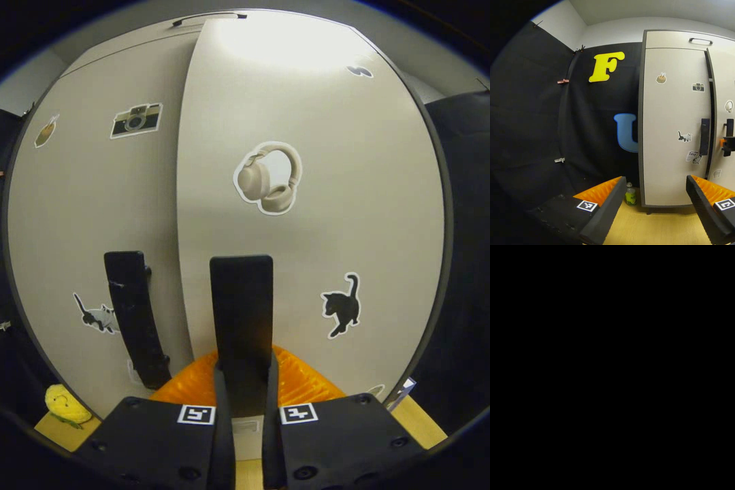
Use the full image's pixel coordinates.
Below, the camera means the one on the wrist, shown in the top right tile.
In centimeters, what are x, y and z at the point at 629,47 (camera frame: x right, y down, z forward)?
(8.2, -73.0, 84.6)

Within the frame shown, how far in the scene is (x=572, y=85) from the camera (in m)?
0.965

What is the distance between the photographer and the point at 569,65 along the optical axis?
955 mm

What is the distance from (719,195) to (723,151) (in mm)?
392

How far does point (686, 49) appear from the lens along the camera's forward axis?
1.123ft

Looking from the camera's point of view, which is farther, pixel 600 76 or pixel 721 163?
pixel 600 76

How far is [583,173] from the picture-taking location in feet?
3.280

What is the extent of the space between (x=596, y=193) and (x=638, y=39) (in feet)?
3.941

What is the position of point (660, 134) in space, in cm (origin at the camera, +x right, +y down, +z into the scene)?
(16.7, 5.2, 39.7)

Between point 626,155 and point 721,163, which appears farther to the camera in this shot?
point 626,155

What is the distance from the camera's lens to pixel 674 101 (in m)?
0.372

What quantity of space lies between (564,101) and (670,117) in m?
0.862

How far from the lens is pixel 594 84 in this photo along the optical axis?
928 millimetres

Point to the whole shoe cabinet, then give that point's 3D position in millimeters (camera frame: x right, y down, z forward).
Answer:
[673,135], at (212, 53, 378)

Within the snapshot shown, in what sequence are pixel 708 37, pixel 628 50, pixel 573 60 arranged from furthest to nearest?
pixel 573 60 > pixel 628 50 > pixel 708 37

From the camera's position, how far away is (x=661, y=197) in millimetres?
408

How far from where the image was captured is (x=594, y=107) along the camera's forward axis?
93.0 centimetres

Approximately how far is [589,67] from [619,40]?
0.401 meters
